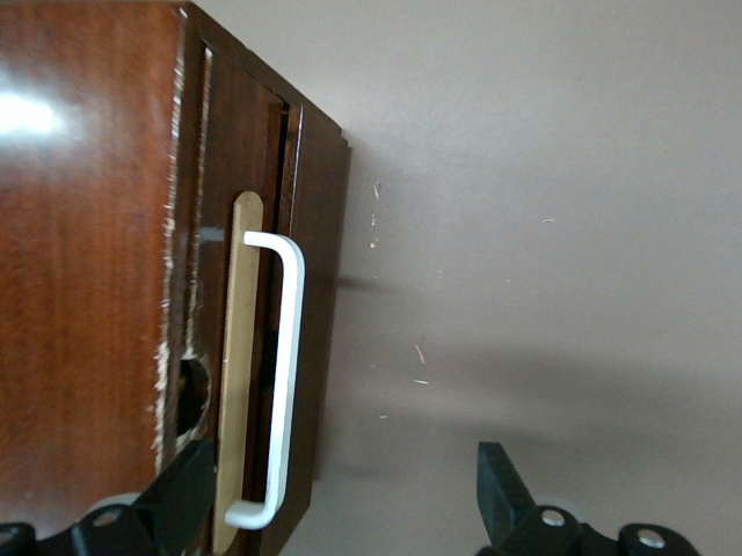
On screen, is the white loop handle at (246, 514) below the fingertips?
yes
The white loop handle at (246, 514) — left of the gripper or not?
yes
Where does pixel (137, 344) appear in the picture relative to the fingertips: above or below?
above
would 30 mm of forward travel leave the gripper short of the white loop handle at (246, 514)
yes
